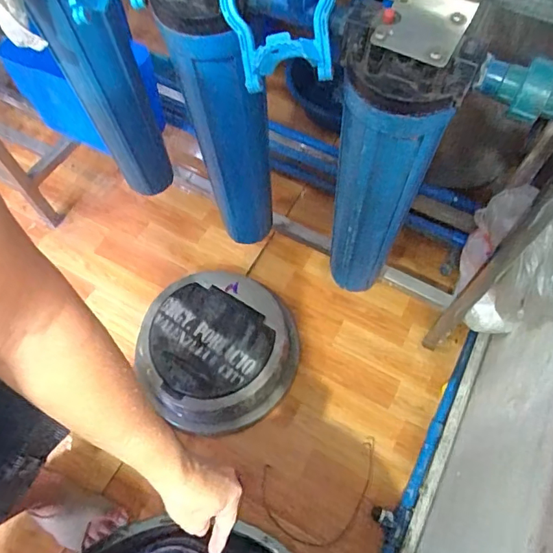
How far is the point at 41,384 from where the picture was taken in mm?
354

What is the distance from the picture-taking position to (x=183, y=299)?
111.6 cm

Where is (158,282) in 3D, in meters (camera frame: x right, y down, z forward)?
(-0.325, 0.015, 1.309)

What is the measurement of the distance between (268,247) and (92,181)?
0.604m

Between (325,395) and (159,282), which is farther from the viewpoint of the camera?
(159,282)

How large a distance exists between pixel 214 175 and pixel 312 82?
0.702m

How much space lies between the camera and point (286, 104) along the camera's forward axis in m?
1.624

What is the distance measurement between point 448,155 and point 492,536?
2.674ft

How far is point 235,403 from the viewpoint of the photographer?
3.367 feet

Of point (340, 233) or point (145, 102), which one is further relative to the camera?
point (145, 102)

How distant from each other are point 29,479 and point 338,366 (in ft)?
2.228

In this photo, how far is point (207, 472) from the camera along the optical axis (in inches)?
19.16

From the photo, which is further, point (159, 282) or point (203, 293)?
point (159, 282)

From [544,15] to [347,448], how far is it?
92.2cm

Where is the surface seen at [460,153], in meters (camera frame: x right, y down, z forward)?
(0.445, -0.297, 1.101)

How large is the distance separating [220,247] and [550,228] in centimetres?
87.6

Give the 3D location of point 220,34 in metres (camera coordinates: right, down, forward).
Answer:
(-0.061, -0.264, 0.497)

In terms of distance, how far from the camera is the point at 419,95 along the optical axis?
0.448m

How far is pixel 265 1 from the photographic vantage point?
19.31 inches

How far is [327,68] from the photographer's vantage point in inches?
18.03

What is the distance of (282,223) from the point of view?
1.146 m

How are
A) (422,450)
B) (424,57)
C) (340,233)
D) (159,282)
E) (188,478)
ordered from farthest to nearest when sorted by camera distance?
(159,282)
(422,450)
(340,233)
(188,478)
(424,57)

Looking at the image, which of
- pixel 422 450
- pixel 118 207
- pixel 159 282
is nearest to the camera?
pixel 422 450
